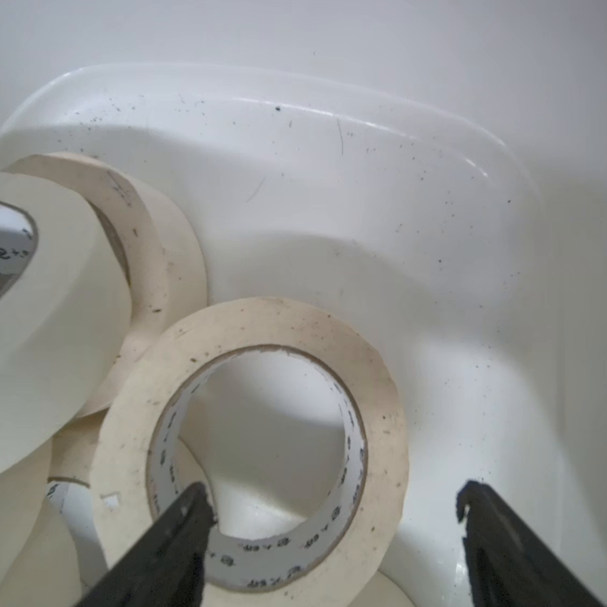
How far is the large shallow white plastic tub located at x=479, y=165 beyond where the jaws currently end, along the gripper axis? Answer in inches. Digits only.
5
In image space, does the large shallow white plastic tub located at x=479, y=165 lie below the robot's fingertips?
no
